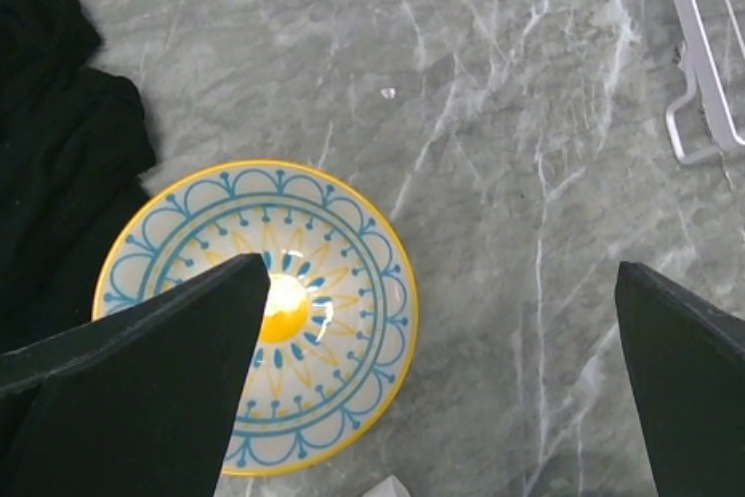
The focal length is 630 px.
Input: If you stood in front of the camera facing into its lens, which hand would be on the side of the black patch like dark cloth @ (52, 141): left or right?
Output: right
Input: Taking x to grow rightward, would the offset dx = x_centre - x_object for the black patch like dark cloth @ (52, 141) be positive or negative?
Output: positive
